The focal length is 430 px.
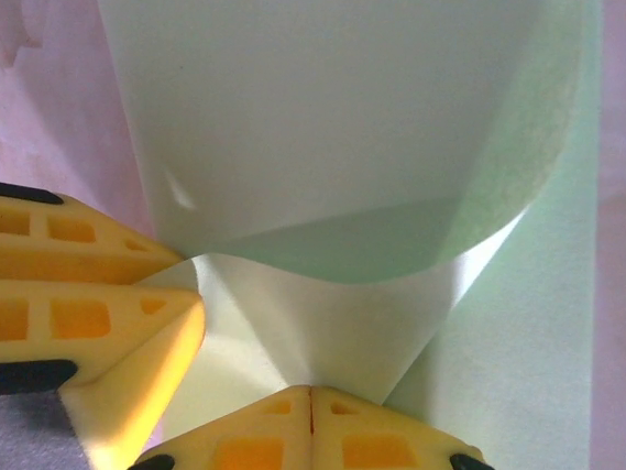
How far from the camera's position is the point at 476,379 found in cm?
6.8

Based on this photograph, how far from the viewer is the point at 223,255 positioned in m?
0.098

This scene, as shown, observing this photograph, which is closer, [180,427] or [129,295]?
[129,295]

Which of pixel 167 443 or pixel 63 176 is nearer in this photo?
pixel 167 443

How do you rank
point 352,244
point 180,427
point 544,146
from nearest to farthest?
point 544,146, point 352,244, point 180,427

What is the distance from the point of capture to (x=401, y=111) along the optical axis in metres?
0.064

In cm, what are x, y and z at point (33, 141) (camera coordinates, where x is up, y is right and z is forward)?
(3.3, -9.8, 15.0)

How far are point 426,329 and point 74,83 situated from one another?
116 millimetres

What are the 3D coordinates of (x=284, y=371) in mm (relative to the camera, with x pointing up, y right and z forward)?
(-30, -6, 95)

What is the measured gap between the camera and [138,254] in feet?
0.330

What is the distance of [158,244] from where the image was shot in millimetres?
110

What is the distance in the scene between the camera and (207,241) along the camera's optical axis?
4.01 inches

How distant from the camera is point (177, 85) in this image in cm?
9.4

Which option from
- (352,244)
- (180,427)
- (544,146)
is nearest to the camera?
(544,146)

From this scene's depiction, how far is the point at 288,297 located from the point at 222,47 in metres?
0.050

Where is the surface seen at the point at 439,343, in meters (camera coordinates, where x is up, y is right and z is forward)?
(-0.018, 0.021, 0.070)

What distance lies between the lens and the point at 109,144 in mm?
118

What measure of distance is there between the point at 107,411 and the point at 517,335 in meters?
0.066

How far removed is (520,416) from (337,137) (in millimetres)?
52

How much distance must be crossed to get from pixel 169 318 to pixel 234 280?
0.055 ft

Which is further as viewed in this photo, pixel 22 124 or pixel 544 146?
pixel 22 124

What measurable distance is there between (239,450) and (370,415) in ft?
0.076

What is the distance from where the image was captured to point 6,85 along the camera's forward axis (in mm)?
152
